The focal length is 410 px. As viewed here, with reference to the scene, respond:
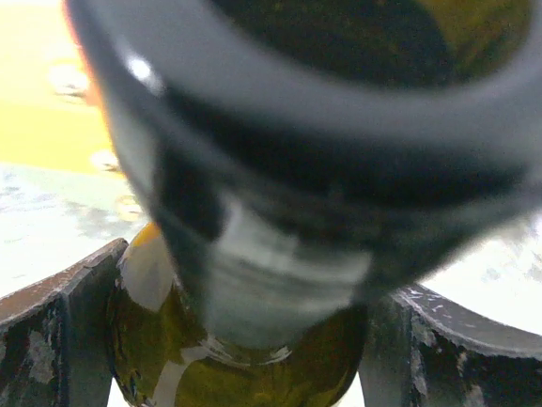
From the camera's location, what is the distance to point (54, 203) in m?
0.40

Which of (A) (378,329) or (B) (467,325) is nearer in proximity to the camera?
(B) (467,325)

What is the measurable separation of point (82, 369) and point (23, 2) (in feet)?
0.55

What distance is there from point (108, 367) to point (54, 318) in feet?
0.13

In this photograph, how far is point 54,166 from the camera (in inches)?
11.87

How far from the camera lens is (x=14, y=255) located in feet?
1.23

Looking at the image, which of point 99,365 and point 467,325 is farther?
point 99,365

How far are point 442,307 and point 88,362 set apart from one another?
0.292 feet

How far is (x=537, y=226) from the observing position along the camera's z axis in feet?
1.15

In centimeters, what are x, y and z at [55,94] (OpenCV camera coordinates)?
(-12.3, -6.2, 22.7)

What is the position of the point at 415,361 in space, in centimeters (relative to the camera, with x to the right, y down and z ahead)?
(3.0, 3.3, 8.6)

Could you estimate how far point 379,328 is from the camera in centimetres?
11.1

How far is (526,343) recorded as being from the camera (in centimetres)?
6.6

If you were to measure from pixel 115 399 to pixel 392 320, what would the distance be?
308 mm

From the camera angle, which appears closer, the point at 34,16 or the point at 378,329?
the point at 378,329

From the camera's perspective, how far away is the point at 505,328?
0.252ft

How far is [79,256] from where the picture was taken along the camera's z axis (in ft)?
1.24

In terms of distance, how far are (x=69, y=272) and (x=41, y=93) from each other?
0.16 m

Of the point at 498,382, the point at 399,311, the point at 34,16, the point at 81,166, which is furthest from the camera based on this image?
the point at 81,166

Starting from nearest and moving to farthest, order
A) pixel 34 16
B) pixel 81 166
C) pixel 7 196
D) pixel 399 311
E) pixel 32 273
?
pixel 399 311
pixel 34 16
pixel 81 166
pixel 32 273
pixel 7 196

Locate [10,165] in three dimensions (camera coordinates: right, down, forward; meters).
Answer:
(-0.204, -0.029, 0.308)

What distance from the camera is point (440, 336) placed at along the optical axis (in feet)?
0.24

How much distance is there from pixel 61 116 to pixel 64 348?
19.6 cm
